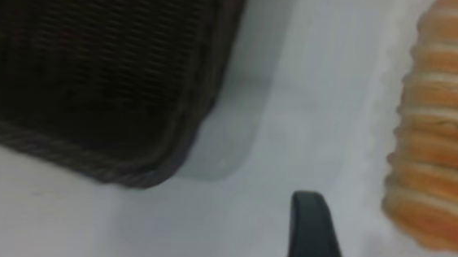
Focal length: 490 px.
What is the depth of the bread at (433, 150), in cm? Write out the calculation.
Real size: about 13.7 cm
Edge pixels: (433, 5), (433, 249)
Apparent size = 249 - 5 = 244 px
Depth = focal length * real size / apparent size = 490 * 13.7 / 244 = 27.5 cm
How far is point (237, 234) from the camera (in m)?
0.340
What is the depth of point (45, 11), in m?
0.419
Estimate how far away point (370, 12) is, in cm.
33.7
